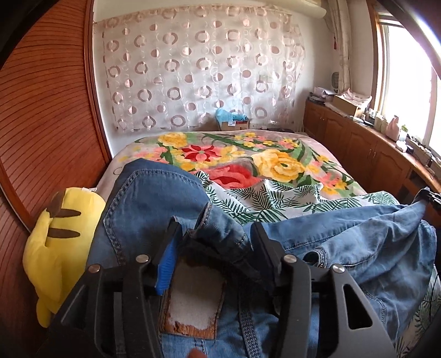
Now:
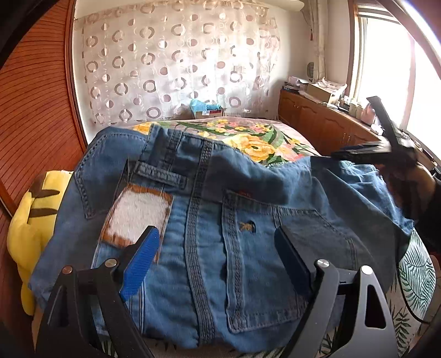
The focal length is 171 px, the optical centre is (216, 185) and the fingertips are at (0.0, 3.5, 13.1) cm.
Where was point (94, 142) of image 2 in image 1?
[124, 179]
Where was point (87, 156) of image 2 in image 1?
[117, 199]
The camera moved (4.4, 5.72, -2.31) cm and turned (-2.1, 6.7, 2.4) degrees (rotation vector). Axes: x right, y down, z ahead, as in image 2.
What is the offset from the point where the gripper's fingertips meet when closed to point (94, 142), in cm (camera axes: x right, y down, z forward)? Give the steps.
Match in image 1: (124, 179)
Lens distortion: too large to triangulate
Depth ~ 20.5 cm
Right of the camera ~ -18.6 cm
Down from the camera ~ -6.5 cm
Offset = (right, down, depth) - fingertips = (-18.6, -6.5, 20.5) - (0.0, 3.5, 13.1) = (-18.6, -10.0, 7.4) cm
Between the fingers? no
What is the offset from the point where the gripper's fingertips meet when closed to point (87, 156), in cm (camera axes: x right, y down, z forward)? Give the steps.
Match in image 1: (117, 199)
Lens distortion: too large to triangulate
Depth ~ 18.8 cm
Right of the camera ~ -18.3 cm
Down from the camera ~ -4.1 cm
Offset = (right, down, depth) - fingertips = (-18.3, -4.1, 18.8) - (0.0, 3.5, 13.1) = (-18.3, -7.6, 5.7) cm
Between the fingers? no
